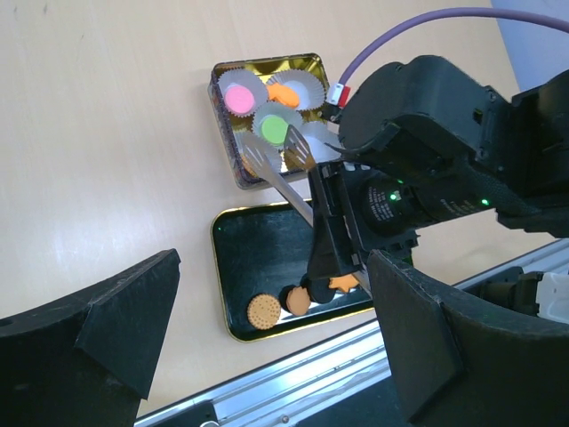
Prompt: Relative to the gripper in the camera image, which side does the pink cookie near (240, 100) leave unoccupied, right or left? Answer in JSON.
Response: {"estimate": "right"}

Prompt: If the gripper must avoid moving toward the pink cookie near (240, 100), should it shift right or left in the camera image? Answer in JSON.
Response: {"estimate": "right"}

